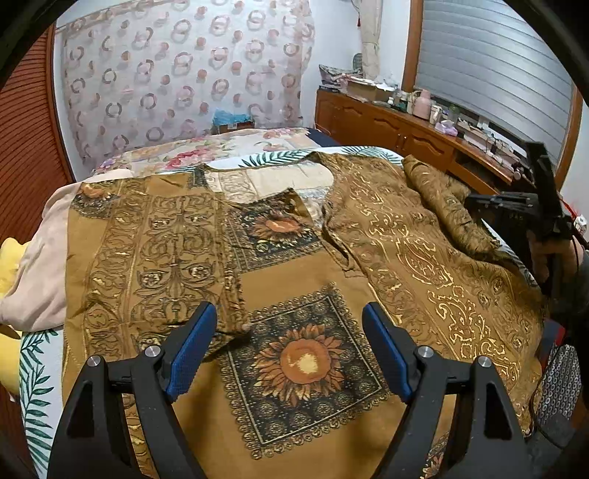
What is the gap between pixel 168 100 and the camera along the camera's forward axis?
4.506 feet

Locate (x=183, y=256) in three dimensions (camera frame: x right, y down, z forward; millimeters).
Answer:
(-95, 7, 190)

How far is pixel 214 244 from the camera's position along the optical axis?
205 mm

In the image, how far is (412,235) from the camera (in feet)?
0.77

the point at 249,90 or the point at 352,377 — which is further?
the point at 249,90

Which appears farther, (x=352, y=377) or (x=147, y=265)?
(x=147, y=265)

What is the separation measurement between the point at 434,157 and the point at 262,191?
4.351 ft

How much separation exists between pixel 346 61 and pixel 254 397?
8.699 feet

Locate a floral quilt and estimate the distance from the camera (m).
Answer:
(206, 151), 1.041 m

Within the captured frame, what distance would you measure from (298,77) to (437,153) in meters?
1.41

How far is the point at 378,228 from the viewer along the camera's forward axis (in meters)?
0.24

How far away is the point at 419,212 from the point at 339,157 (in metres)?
0.16

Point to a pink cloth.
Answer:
[41,265]

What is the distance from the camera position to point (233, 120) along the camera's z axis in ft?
5.37

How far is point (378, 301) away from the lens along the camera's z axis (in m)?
0.17

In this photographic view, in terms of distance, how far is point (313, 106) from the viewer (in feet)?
6.50

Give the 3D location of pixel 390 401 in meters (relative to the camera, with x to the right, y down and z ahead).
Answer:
(0.068, 0.101, 0.115)

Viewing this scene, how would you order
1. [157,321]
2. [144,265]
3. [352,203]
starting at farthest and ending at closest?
[352,203] → [144,265] → [157,321]

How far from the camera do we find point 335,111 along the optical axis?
5.821 feet
